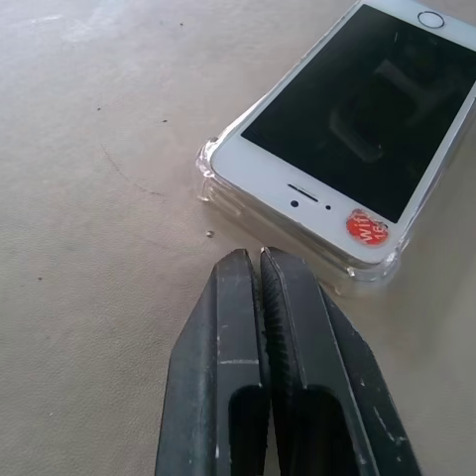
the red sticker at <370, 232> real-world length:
1 centimetre
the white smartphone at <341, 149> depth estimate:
11 centimetres
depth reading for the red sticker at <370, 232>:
10 centimetres
